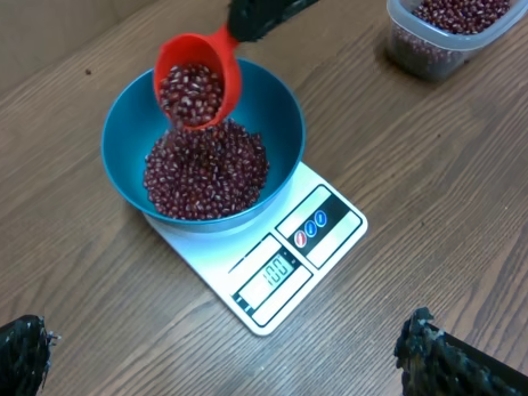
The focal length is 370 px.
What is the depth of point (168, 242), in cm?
37.0
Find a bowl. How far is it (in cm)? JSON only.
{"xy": [268, 113], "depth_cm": 35.0}
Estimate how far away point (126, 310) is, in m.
0.343
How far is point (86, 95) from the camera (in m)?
0.462
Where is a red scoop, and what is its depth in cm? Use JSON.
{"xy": [208, 50], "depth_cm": 24.1}
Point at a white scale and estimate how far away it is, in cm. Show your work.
Location: (261, 261)
Opposite edges: (203, 279), (311, 171)
Apparent span = √((311 − 203)² + (279 − 171)²) = 153 px
Real span ≈ 14.9 cm
Depth = focal length × real span ÷ apparent span = 370 × 14.9 ÷ 153 = 36.0 cm
